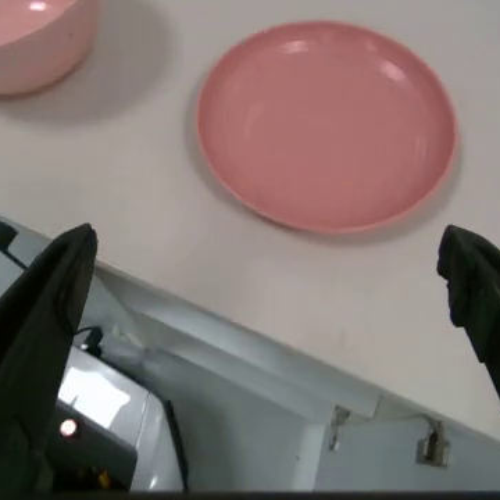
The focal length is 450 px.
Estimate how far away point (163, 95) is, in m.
0.34
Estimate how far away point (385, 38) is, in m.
0.33
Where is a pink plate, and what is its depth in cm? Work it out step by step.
Pixel: (327, 115)
Opposite edges: (199, 127), (454, 127)
Apparent size = 454 - 199 = 255 px
Actual size: about 16.9 cm
Distance = focal length * actual size / apparent size = 450 * 16.9 / 255 = 29.8 cm
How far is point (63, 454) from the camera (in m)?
0.80
